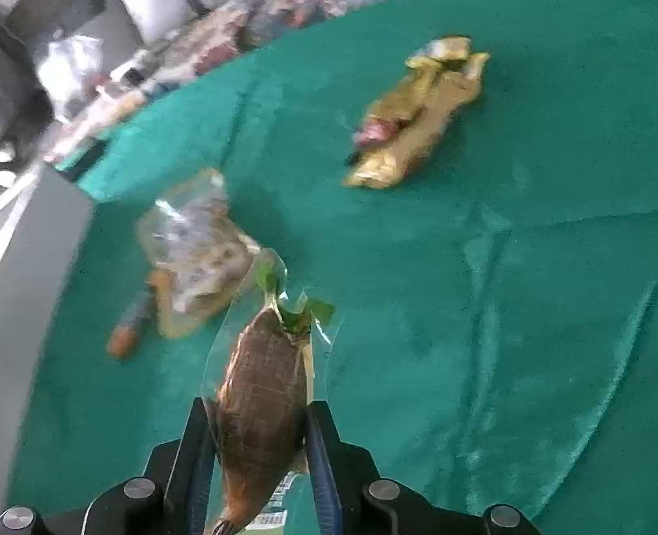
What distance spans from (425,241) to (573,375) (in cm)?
12.0

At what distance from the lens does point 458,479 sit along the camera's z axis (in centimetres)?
16.7

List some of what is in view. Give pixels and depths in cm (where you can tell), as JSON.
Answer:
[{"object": "vacuum packet", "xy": [261, 371], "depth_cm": 11.5}, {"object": "yellow-edged clear pouch", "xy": [195, 260]}, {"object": "orange sausage stick", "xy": [133, 325], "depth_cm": 30.4}]

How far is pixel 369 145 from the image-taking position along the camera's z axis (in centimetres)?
28.0

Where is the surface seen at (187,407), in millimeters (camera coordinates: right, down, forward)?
(-96, 96, 253)

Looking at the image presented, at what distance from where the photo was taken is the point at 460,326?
0.209 m

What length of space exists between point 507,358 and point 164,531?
178mm

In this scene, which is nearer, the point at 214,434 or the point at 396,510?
the point at 396,510

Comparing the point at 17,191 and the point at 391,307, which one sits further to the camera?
the point at 17,191

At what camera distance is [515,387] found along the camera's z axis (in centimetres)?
18.0

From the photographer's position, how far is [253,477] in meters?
0.102

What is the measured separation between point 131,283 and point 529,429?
13.95 inches

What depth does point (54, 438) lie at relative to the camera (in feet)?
0.975

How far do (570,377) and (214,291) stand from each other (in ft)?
0.765

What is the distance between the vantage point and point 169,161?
0.455 m

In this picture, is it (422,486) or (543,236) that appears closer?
(422,486)

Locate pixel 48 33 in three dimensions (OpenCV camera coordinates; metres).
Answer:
(-1.055, -0.993, 1.129)

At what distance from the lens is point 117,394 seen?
0.952ft
